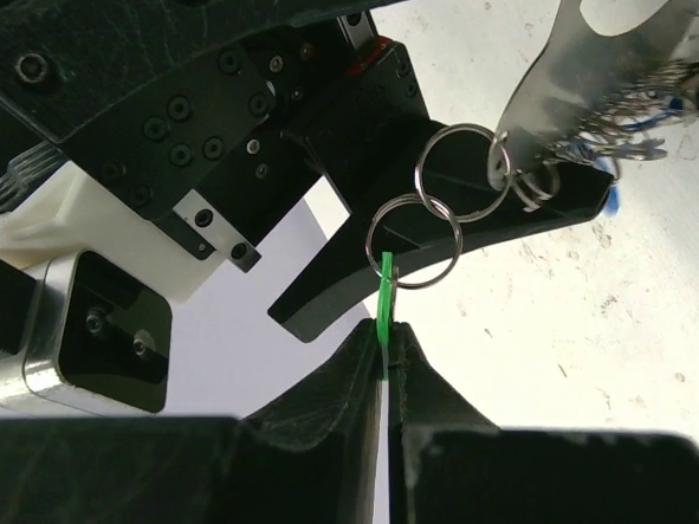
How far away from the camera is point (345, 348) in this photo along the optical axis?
119 mm

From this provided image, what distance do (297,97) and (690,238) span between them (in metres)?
0.21

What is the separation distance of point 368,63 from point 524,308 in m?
0.29

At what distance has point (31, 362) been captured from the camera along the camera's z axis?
0.13 m

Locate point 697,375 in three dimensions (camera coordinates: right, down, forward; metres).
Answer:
(0.206, 0.067, 0.279)

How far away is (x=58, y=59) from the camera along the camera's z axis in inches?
3.97

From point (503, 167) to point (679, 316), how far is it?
7.29 inches

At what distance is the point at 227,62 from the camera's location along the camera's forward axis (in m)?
0.14

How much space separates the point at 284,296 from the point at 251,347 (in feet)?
1.94

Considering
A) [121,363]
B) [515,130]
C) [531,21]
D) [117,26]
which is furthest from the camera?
[531,21]

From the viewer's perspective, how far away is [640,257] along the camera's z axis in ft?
0.93

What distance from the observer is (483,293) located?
18.02 inches

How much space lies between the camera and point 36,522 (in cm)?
3.2

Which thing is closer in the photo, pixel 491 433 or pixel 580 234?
pixel 491 433

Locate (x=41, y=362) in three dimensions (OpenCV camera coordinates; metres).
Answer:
(-0.075, 0.025, 0.133)

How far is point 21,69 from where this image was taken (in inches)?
3.91

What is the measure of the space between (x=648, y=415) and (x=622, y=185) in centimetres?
16.5

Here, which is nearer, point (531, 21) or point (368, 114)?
point (368, 114)

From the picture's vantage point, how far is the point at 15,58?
3.86 inches

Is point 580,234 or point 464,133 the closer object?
point 464,133

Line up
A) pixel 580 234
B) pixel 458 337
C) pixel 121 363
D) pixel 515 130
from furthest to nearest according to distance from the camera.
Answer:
pixel 458 337, pixel 580 234, pixel 515 130, pixel 121 363

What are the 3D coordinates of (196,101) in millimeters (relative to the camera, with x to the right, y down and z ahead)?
(-39, -42, 140)
